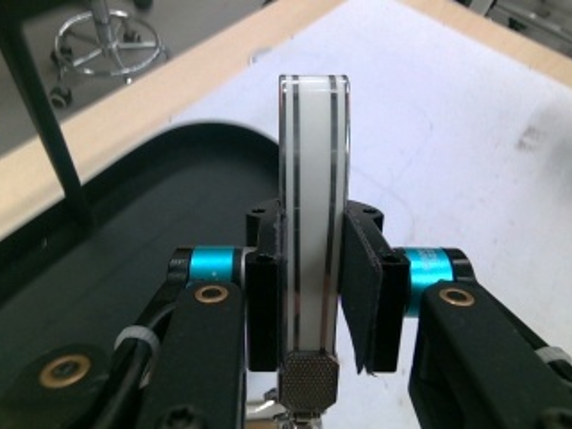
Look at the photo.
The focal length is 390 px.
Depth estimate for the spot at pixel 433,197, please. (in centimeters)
36.7

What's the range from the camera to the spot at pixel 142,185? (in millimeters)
317

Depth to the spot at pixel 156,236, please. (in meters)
0.294

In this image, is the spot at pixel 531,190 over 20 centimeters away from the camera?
Yes.

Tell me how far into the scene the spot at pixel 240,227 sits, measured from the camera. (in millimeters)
312

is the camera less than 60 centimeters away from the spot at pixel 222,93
Yes.

